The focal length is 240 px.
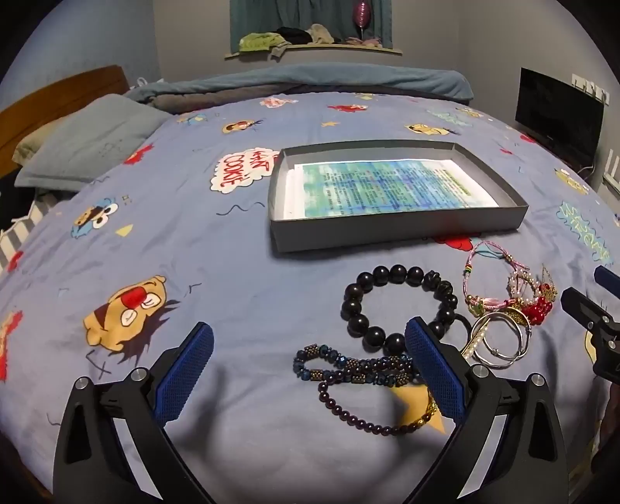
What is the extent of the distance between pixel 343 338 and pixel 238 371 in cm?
7.5

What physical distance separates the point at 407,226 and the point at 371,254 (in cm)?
4.2

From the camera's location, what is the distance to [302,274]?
0.203 metres

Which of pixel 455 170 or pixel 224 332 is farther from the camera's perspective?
pixel 455 170

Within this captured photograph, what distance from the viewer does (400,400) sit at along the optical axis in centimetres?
12.0

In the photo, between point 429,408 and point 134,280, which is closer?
point 429,408

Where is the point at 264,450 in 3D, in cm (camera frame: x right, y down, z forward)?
(-2.7, 11.2, 10.2)

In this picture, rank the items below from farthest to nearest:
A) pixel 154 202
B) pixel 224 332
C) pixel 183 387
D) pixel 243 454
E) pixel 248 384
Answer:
pixel 154 202
pixel 224 332
pixel 248 384
pixel 243 454
pixel 183 387

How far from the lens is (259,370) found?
14.0cm

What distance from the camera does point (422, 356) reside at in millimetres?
88

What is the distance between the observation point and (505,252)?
7.12 inches

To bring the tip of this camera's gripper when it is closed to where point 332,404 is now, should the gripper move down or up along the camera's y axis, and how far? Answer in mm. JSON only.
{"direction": "down", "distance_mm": 53}

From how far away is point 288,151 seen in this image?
333mm

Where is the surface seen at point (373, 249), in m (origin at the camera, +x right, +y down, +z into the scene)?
(0.059, -0.007, 0.215)

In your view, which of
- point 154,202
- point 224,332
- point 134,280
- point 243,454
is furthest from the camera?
point 154,202

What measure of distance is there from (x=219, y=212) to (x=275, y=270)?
122 millimetres

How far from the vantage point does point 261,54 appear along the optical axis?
152.7 cm

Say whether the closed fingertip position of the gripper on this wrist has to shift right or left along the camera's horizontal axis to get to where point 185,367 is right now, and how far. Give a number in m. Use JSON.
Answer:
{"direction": "left", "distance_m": 0.048}

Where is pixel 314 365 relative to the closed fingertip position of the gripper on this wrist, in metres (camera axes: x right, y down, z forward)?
(0.003, 0.036, 0.013)

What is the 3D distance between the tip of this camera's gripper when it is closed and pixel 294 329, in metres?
0.039

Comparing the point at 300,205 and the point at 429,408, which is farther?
the point at 300,205

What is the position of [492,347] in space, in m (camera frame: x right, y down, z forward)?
(0.136, 0.068, 0.129)

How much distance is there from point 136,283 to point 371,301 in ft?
0.760

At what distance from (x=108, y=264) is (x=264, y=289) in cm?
22.1

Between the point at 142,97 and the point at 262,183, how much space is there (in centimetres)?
117.5

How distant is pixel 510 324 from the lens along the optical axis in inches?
5.37

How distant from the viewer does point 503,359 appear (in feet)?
0.393
